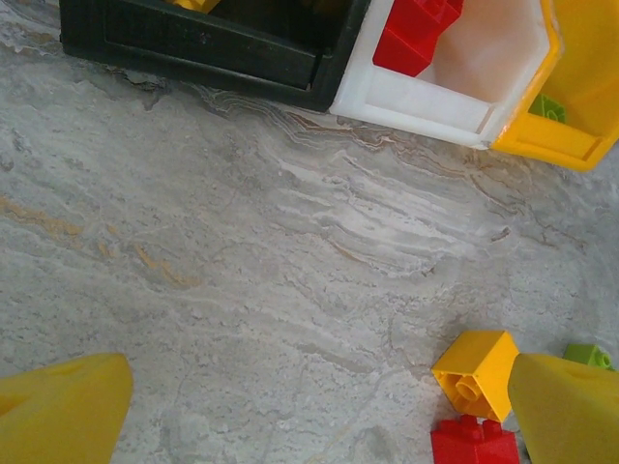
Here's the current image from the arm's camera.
<question>Is the white container at (460, 101) closer to the image's left edge than to its right edge?</question>
<answer>No.</answer>
<question>Which of right or left would make the claim 'the yellow-orange lego at (471, 372) isn't on the gripper's ___' a lie, judging by the camera view?</question>
<answer>Right.</answer>
<question>Sliding the white container at (460, 101) straight sideways out of the frame, which way is the shorter trip, right or left?</question>
<answer>Right.</answer>
